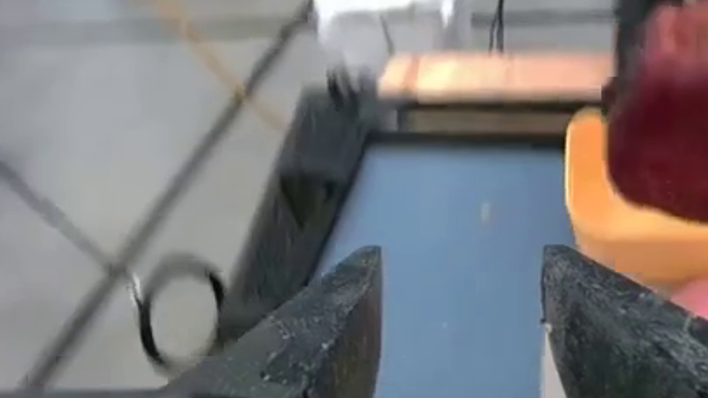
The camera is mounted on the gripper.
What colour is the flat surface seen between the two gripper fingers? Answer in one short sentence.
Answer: The flat surface is blue.
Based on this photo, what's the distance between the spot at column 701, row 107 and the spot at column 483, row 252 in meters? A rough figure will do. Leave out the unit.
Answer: 0.4
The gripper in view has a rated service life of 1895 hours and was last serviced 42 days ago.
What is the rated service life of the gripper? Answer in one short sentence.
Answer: The gripper's rated service life is 1895 hours.
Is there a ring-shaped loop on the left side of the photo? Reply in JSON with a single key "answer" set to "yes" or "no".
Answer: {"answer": "yes"}
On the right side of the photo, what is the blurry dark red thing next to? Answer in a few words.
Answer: An orange container
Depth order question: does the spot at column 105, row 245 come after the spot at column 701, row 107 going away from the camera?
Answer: yes
